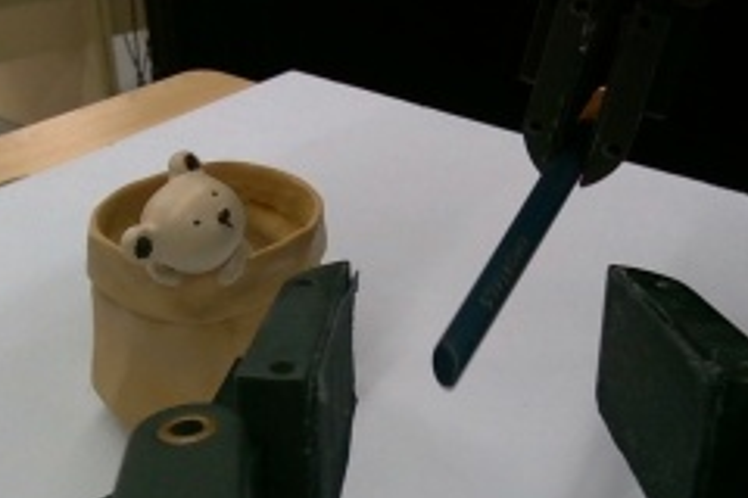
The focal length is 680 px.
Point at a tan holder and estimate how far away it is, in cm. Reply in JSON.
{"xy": [204, 300], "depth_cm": 19.7}
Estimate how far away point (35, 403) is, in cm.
24.9
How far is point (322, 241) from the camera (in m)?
0.233
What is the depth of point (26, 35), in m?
1.567
